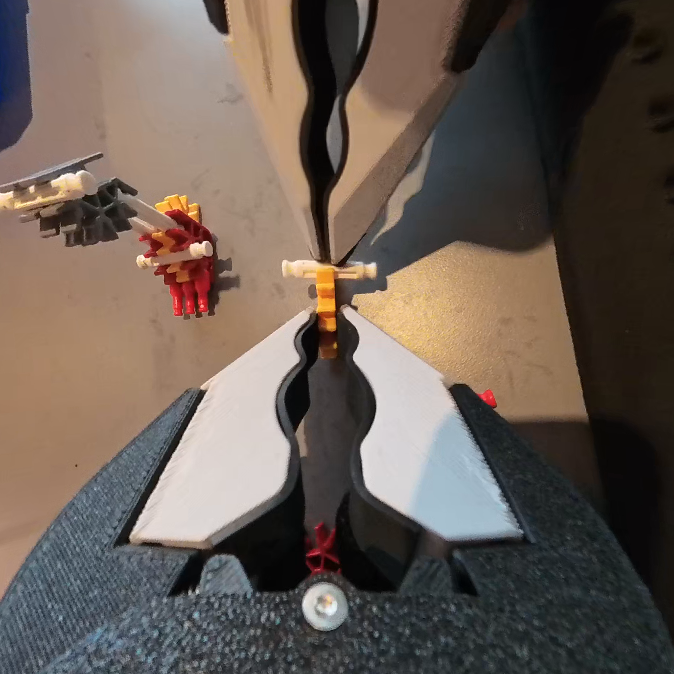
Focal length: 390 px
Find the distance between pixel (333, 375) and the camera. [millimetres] 153 mm
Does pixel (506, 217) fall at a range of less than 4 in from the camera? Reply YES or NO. NO
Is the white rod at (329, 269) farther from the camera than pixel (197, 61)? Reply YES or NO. NO
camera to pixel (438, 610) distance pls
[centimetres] 5 cm
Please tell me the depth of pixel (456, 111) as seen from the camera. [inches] 6 in
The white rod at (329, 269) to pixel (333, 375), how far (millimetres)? 41 mm
